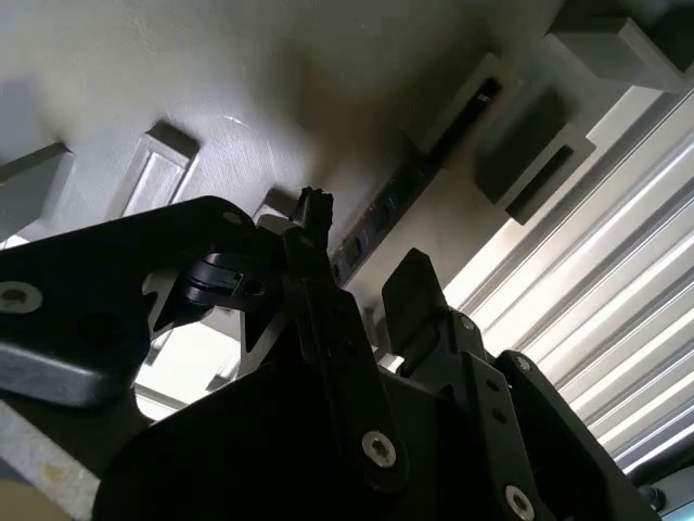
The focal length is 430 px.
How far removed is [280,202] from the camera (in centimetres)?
16.9

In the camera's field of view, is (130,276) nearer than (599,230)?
Yes

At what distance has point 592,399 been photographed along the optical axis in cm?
24.5

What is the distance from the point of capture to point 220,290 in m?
0.101

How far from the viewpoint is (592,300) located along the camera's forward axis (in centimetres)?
21.0

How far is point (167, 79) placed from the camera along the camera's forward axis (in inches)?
5.74

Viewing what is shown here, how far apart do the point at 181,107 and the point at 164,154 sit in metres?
0.018

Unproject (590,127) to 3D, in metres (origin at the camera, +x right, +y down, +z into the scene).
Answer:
(0.095, -0.051, 0.166)

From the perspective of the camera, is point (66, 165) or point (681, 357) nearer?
point (66, 165)

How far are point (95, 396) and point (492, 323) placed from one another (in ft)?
0.622

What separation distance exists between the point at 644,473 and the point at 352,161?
28.5cm

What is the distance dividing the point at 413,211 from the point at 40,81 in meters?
0.135

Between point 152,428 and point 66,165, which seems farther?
point 66,165

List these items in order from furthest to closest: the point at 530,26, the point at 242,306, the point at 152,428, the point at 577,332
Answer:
the point at 577,332, the point at 530,26, the point at 242,306, the point at 152,428

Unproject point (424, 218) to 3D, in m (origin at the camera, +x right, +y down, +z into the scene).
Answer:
(0.032, -0.017, 0.176)

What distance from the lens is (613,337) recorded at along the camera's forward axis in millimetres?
223

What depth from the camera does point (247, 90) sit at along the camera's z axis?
0.149m

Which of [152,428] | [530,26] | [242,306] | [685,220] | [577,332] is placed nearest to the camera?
[152,428]

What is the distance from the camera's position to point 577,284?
0.205 meters

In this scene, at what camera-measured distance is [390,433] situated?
0.067 meters

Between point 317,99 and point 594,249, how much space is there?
14.2cm

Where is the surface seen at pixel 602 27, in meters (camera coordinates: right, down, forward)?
(0.073, -0.066, 0.121)

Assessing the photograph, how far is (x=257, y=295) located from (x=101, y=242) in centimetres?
3.5
